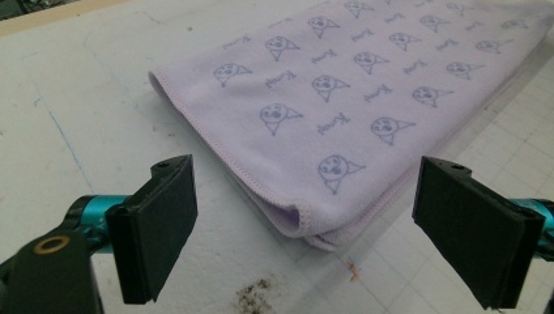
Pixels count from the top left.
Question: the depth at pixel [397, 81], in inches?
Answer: About 9.1 inches from the camera.

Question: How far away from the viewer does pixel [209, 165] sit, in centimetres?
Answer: Looks like 19.2 centimetres.

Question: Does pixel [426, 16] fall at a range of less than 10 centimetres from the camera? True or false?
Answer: false

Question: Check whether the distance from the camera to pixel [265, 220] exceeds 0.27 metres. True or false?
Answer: false

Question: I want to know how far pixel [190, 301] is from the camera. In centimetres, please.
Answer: About 14.2 centimetres.

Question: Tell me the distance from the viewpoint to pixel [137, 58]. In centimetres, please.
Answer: It's 25.8 centimetres away.

